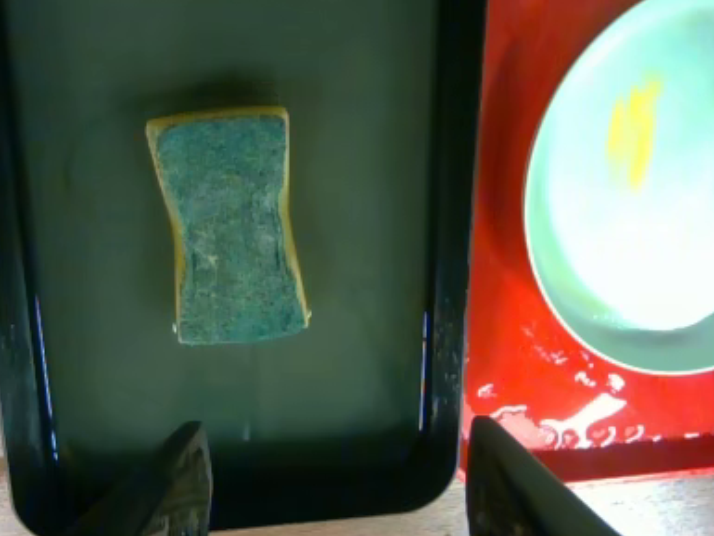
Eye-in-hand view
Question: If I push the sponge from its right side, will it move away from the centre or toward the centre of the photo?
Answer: Away from the centre

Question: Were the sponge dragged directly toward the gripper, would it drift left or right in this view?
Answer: Right

